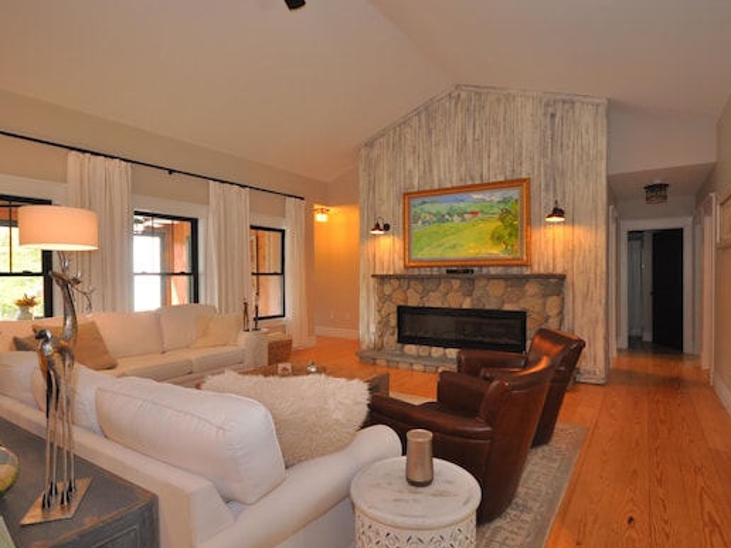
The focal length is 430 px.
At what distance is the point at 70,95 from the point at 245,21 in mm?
1844

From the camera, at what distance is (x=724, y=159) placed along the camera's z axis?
3963mm

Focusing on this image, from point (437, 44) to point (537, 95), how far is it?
4.46ft

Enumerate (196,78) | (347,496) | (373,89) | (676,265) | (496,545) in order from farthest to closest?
(676,265) → (373,89) → (196,78) → (496,545) → (347,496)

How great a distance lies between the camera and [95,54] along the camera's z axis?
3.81m

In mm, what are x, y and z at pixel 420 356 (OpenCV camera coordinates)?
(740, 1099, 5695)

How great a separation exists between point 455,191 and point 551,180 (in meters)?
1.17

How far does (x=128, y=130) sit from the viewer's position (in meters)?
4.88

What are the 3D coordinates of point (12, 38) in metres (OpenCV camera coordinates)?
(-2.73, -1.82, 3.49)

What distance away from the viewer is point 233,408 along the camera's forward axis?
1175 millimetres

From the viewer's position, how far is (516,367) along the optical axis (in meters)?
3.16

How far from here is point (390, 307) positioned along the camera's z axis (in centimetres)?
603

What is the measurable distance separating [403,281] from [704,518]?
4197mm

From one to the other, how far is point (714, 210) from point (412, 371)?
3.75m

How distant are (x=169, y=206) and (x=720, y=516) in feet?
18.7

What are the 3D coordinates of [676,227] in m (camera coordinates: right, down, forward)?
(4.67, -0.70, 6.23)

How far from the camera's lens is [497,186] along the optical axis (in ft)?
17.0

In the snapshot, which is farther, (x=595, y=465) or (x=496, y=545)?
(x=595, y=465)

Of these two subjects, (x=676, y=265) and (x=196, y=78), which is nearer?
(x=196, y=78)

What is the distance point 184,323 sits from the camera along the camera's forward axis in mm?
4601

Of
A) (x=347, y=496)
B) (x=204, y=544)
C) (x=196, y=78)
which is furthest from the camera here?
(x=196, y=78)

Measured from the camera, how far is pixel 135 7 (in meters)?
3.50

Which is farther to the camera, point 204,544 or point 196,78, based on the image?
point 196,78
